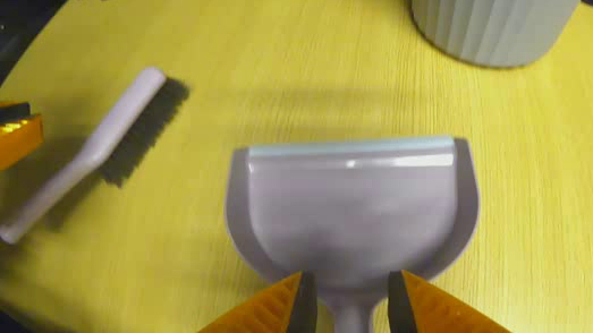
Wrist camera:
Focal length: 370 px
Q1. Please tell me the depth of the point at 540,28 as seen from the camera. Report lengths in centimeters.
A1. Approximately 26.4 cm.

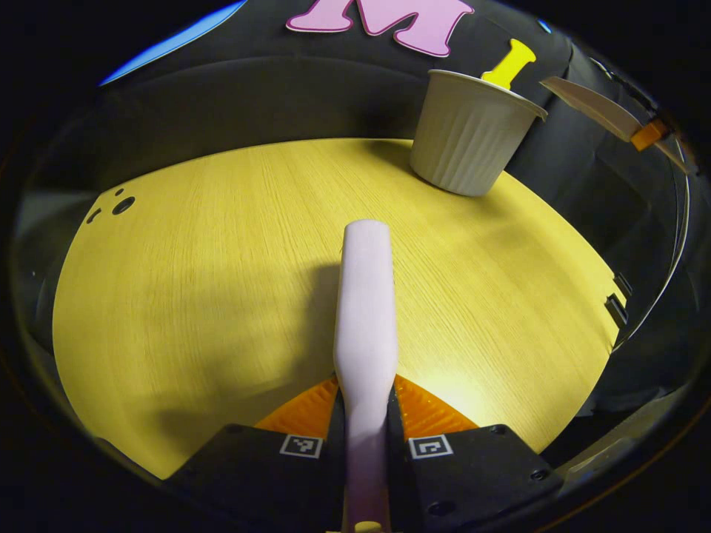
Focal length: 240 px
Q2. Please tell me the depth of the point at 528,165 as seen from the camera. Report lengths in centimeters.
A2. Approximately 67.6 cm.

